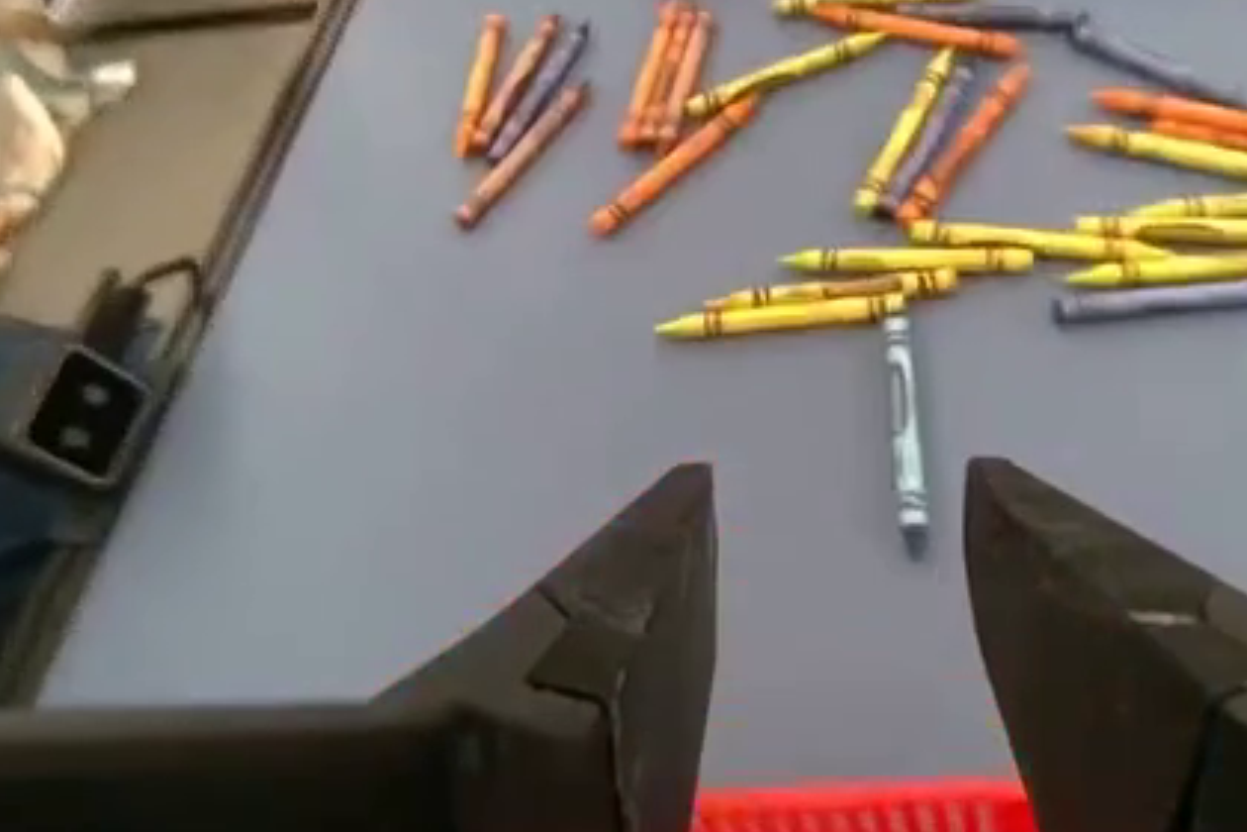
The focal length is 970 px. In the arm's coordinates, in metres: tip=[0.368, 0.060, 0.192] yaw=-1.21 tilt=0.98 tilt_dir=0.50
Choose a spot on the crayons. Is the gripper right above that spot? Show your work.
Crayons: at (910, 444)
Spot straight below the gripper: (910, 776)
Offset right in the picture ≈ 0.008 m
Offset up in the picture ≈ 0.111 m
Picture right, in the arm's axes = (cos(yaw), sin(yaw)) = (cos(-1.21), sin(-1.21)) = (0.353, -0.936)
Picture up, in the arm's axes = (-sin(yaw), cos(yaw)) = (0.936, 0.353)
Move = offset right × picture right + offset up × picture up = 0.008 × (0.353, -0.936) + 0.111 × (0.936, 0.353) = (0.107, 0.032) m
Goal = tip + move = (0.368, 0.060) + (0.107, 0.032) = (0.475, 0.092) m
Distance to move = √(0.107² + 0.032²) = 0.112 m
Lined up (within 0.02 m)? 0.112 ≥ 0.02, so no
